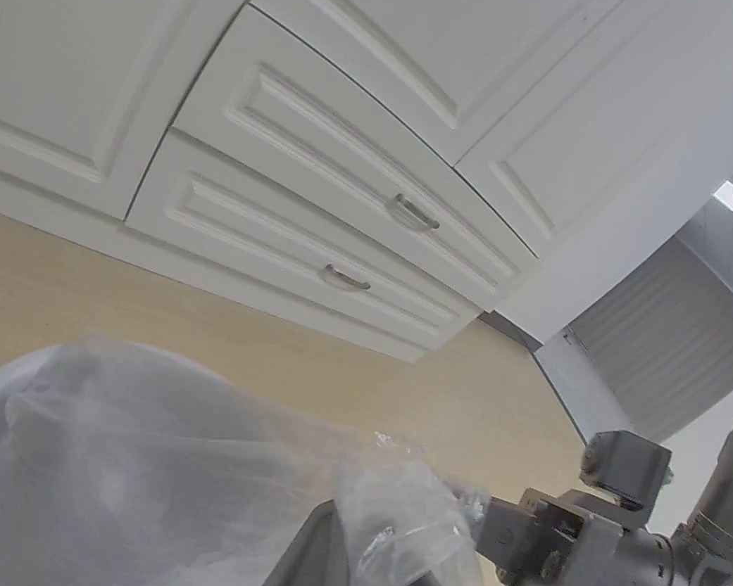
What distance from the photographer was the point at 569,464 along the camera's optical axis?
57.14 inches

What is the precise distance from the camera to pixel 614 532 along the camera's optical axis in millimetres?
97

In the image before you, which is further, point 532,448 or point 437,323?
point 532,448

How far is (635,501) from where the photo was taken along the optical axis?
0.132m

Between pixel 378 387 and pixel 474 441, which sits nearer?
pixel 378 387

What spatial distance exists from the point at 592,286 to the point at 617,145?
1.706m

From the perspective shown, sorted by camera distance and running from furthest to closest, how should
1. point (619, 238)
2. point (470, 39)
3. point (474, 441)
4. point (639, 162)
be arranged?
1. point (619, 238)
2. point (474, 441)
3. point (639, 162)
4. point (470, 39)

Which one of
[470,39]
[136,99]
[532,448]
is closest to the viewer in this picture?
[136,99]

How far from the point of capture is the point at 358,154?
1.737 ft

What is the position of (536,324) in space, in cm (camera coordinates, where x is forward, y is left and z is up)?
(219.8, -108.1, -18.9)

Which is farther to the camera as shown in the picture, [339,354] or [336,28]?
[339,354]

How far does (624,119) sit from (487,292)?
484 mm

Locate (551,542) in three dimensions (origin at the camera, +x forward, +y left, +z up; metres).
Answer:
(0.118, -0.076, -0.098)

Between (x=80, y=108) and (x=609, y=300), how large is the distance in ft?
22.802

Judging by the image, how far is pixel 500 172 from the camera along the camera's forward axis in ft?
2.092

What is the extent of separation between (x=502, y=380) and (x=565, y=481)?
51.2 centimetres

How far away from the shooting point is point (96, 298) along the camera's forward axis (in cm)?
46.7

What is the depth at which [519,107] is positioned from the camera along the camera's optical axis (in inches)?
21.79

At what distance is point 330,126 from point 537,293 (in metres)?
1.810

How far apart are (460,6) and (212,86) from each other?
0.344 metres

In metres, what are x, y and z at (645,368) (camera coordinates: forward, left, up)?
(4.981, -4.513, -1.147)

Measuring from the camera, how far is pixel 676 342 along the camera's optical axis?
15.703 ft

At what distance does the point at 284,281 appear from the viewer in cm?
67.7
